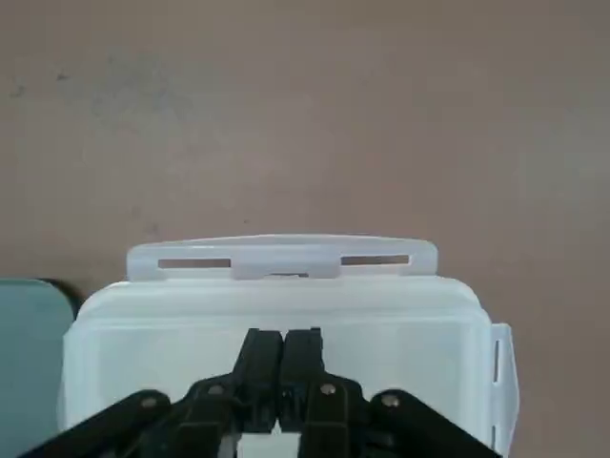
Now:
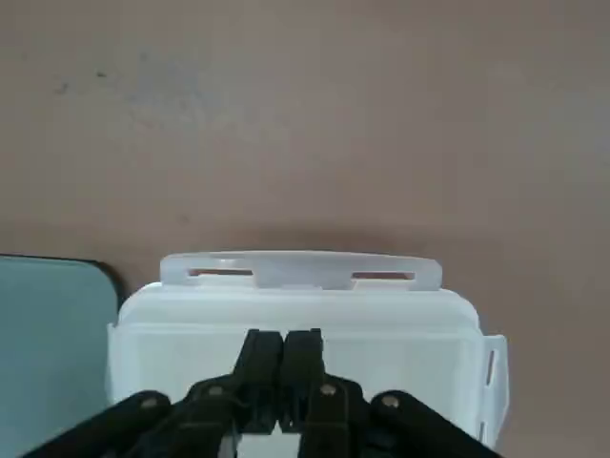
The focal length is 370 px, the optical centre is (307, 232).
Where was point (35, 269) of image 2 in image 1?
out of view
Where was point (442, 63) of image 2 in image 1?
[412, 65]
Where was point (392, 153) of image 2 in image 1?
[367, 153]
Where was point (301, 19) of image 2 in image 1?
[271, 23]
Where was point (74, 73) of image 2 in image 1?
[33, 76]
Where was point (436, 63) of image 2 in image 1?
[405, 65]
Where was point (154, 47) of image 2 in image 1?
[120, 49]
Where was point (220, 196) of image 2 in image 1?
[190, 201]
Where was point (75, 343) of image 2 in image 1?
[22, 372]
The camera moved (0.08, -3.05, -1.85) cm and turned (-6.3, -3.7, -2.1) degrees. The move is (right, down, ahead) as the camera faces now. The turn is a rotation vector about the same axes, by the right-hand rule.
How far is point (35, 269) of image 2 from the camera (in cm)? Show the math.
In image 1: out of view, so can't triangulate
Depth ~ 32.1 cm
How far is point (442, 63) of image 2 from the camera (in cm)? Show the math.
In image 1: (412, 65)
Lens distortion: small
With the camera's turn undone = (412, 65) rotated by (6.3, 3.7, 2.1) degrees = (453, 14)
Parallax in y = 14 - 63 = -49 px
Pixels from centre = 14 - 232 = -218 px
Depth = (focal length * move down - pixels from centre * move ahead) / parallax = (370 * (-3.05) - (-218) * (-1.85)) / (-49) = (-1128.5 - 403.3) / (-49) = -1531.8 / (-49) = 31.3 cm
